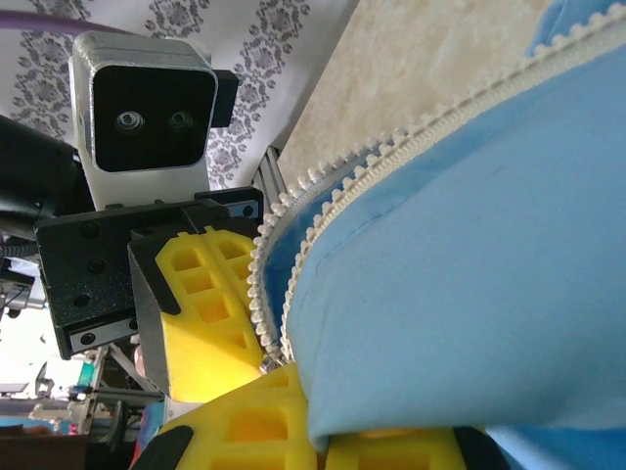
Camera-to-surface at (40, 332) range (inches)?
It's roughly 112.2 inches from the lens.
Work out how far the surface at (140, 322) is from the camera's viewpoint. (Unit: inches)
Estimated at 5.5 inches.
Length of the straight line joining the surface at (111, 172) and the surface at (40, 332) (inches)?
Best guess: 134.5 inches.
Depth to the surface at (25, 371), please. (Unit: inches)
103.0 inches from the camera.
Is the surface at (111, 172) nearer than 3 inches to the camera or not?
Nope
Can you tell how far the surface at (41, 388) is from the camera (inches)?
It's about 106.4 inches away.
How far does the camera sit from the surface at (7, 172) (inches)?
Estimated at 7.1 inches.
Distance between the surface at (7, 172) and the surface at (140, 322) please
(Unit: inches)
Estimated: 4.4 inches.
